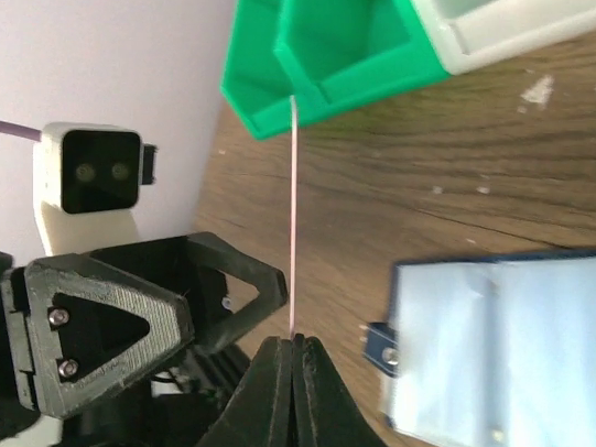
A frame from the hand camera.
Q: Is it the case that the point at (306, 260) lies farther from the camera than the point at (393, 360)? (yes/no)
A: yes
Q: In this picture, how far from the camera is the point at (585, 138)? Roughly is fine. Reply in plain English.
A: In camera coordinates, the point at (585, 138) has a depth of 21 cm.
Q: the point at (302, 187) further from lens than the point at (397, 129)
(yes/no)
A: yes
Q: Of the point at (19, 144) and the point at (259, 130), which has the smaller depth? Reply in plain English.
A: From the camera's viewpoint, the closer of the point at (19, 144) and the point at (259, 130) is the point at (259, 130).
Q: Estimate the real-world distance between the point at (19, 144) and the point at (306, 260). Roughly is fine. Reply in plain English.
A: Measured in 3D, the distance from the point at (19, 144) to the point at (306, 260) is 46 cm.
